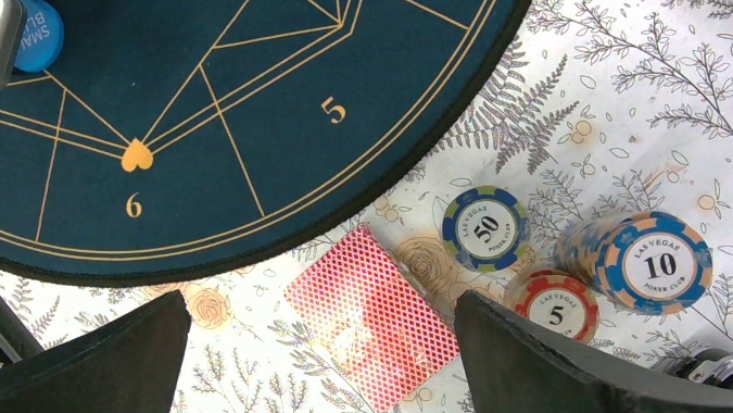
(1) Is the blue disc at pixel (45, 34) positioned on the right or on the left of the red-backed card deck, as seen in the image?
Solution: left
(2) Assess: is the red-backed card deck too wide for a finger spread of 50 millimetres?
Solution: yep
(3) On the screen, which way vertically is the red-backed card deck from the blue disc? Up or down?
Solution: down
